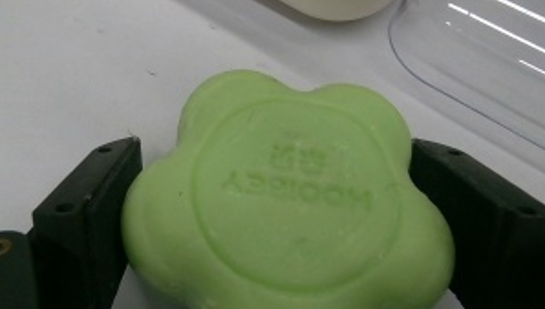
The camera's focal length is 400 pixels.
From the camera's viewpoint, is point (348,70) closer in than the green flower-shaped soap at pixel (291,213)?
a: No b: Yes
a
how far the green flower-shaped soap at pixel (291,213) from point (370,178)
14 mm
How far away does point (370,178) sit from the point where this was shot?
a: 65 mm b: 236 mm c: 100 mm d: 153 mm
a
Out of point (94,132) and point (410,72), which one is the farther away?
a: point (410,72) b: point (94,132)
a
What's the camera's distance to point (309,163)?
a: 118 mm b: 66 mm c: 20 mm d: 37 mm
b
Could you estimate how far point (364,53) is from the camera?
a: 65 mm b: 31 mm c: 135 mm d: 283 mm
c
